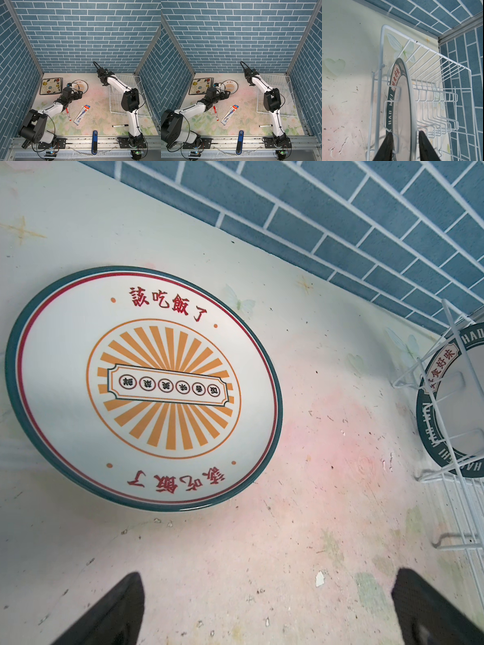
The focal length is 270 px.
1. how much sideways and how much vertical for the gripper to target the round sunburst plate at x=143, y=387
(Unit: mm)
100 millimetres left and 14 millimetres up
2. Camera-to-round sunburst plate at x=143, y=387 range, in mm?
225 millimetres
